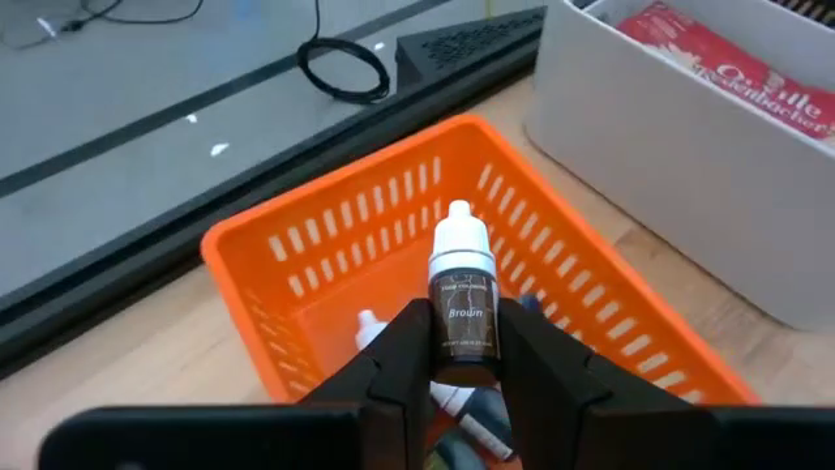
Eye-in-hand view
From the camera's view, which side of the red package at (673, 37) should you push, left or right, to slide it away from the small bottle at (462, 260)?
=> left
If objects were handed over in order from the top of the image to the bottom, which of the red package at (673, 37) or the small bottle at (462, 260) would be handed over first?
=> the red package
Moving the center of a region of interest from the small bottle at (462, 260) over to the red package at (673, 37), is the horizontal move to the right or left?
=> right
